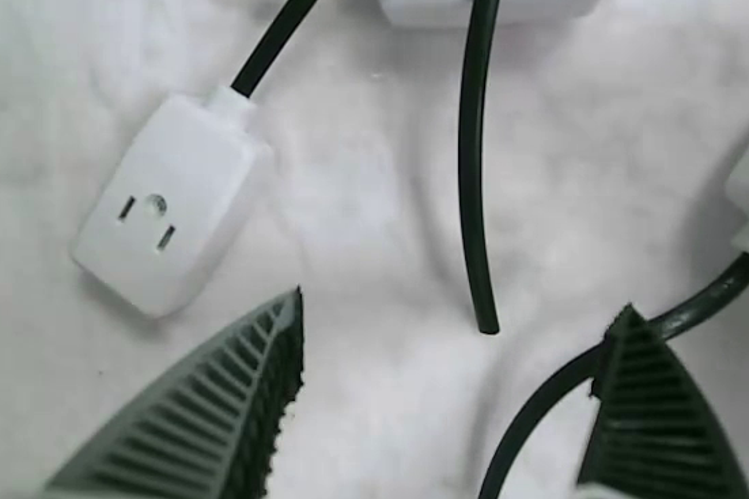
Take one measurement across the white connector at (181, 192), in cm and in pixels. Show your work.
True size ≈ 4.9 cm
Edges: (118, 294), (242, 96)
Apparent size = sqrt((242 - 118)^2 + (294 - 96)^2) = 234 px
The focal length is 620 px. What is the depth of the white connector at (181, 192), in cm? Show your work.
Distance from the camera = focal length * true size / apparent size = 620 * 4.9 / 234 = 13.0 cm
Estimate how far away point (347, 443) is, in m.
0.143
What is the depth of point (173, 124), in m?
0.126
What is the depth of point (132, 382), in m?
0.150
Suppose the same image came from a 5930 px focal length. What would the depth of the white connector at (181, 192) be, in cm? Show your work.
Distance from the camera = focal length * true size / apparent size = 5930 * 4.9 / 234 = 124.2 cm
